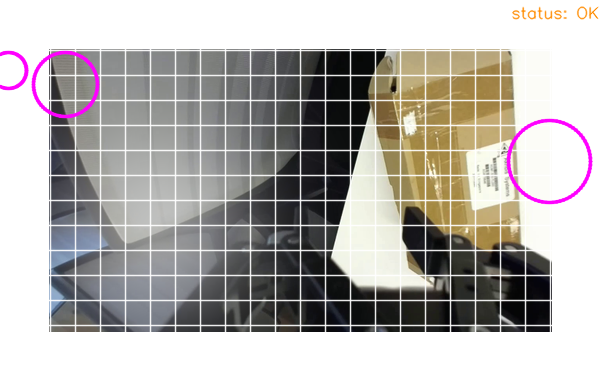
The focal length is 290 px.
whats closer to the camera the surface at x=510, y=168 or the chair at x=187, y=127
the surface at x=510, y=168

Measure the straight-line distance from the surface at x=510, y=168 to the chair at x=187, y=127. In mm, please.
451 millimeters

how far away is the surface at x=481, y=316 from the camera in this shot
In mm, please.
74 millimeters

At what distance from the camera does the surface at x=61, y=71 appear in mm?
308 millimeters

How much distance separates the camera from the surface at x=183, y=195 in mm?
532 millimeters

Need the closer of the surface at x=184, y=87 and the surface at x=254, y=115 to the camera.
the surface at x=184, y=87

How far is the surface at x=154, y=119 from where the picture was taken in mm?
417 millimeters

